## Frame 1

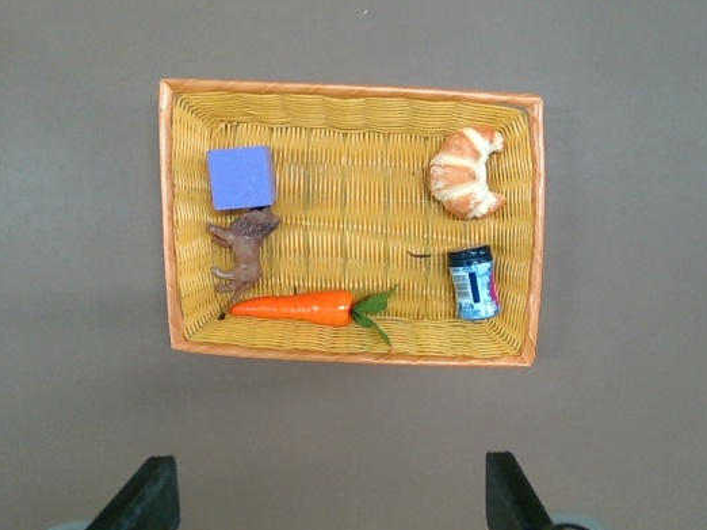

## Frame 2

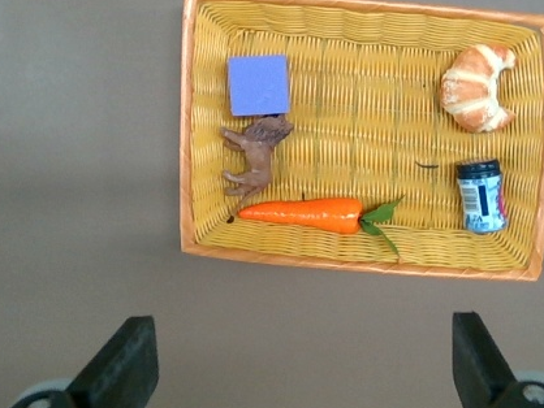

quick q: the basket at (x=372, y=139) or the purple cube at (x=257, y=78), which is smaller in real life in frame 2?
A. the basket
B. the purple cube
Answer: B.
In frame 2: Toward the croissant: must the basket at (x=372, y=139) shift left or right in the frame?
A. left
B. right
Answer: B.
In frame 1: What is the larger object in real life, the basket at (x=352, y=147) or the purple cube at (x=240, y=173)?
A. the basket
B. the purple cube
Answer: A.
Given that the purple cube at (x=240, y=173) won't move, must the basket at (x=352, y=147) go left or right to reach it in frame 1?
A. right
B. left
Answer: B.
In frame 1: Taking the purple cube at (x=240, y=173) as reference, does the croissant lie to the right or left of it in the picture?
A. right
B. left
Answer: A.
